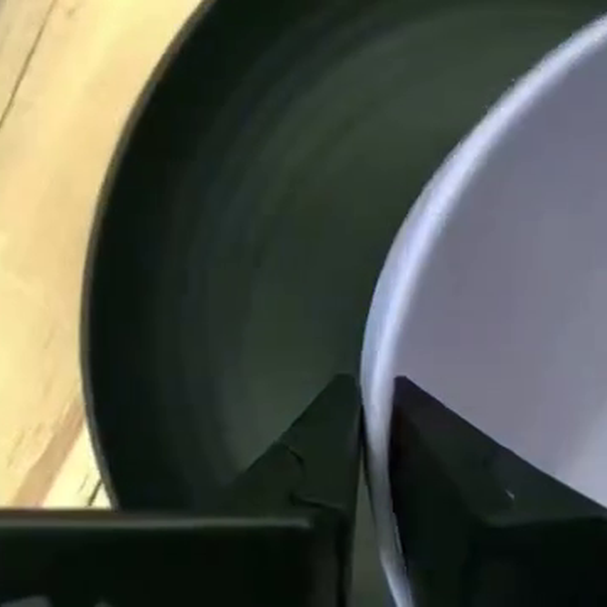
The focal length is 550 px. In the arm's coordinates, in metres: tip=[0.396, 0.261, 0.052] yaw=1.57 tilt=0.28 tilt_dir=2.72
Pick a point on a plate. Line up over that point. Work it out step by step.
Plate: at (241, 321)
Where the gripper would land: (342, 354)
Error right in the image ≈ -0.029 m
Error up in the image ≈ 0.010 m
Image right, in the arm's axes = (cos(yaw), sin(yaw)) = (cos(1.57), sin(1.57)) = (0.001, 1.000)
Image up, in the arm's axes = (-sin(yaw), cos(yaw)) = (-1.000, 0.001)
Move = error right × image right + error up × image up = -0.029 × (0.001, 1.000) + 0.010 × (-1.000, 0.001) = (-0.010, -0.029) m
New position = tip + move = (0.396, 0.261) + (-0.010, -0.029) = (0.386, 0.232) m
Length of the move = √((-0.010)² + (-0.029)²) = 0.031 m
Already lined up (within 0.02 m)? 0.031 ≥ 0.02, so no
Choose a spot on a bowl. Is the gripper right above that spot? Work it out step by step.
Bowl: at (545, 321)
Where the gripper would land: (342, 354)
Error right in the image ≈ 0.037 m
Error up in the image ≈ 0.015 m
Image right, in the arm's axes = (cos(yaw), sin(yaw)) = (cos(1.57), sin(1.57)) = (0.001, 1.000)
Image up, in the arm's axes = (-sin(yaw), cos(yaw)) = (-1.000, 0.001)
Move = error right × image right + error up × image up = 0.037 × (0.001, 1.000) + 0.015 × (-1.000, 0.001) = (-0.015, 0.037) m
New position = tip + move = (0.396, 0.261) + (-0.015, 0.037) = (0.381, 0.298) m
Length of the move = √((-0.015)² + 0.037²) = 0.040 m
Lined up (within 0.02 m)? 0.040 ≥ 0.02, so no
